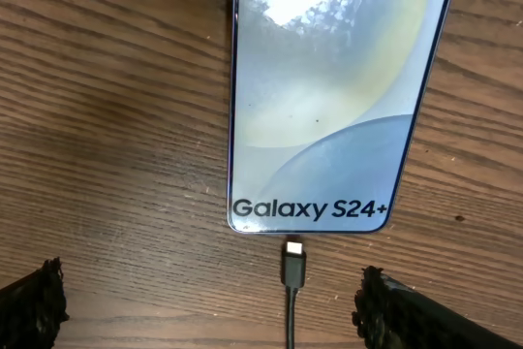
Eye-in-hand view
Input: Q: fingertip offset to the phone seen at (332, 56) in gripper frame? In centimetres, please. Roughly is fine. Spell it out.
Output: four centimetres right, six centimetres up and five centimetres forward
